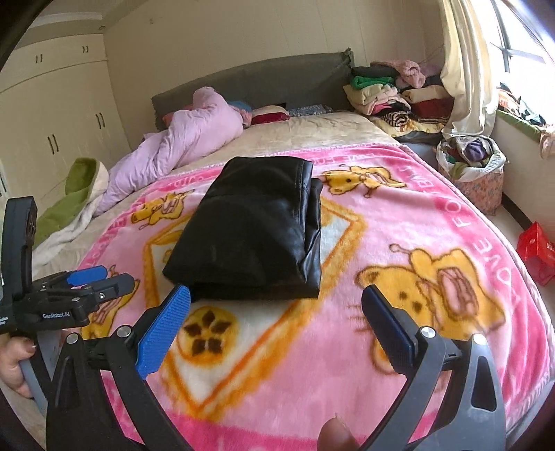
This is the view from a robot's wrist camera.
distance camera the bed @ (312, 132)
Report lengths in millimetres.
1084 millimetres.
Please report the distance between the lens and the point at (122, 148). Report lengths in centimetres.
228 centimetres.
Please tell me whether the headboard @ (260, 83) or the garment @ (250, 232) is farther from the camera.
The headboard.
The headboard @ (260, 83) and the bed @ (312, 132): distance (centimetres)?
112 centimetres.
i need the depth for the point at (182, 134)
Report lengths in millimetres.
930 millimetres.
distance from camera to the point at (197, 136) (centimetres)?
98 centimetres.
